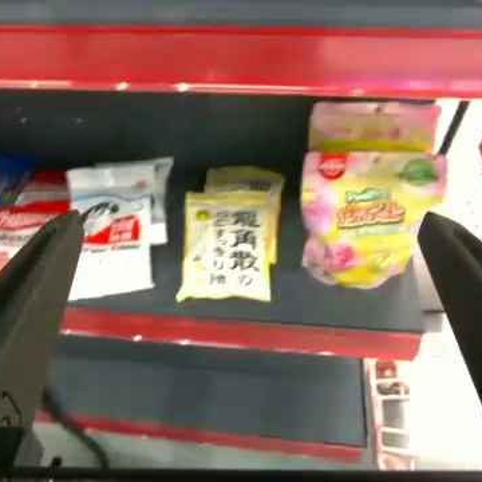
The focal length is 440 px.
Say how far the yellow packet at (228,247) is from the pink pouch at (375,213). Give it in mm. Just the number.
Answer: 218
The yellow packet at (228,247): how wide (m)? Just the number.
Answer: 0.122
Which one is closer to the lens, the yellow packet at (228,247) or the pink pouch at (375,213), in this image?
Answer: pink pouch
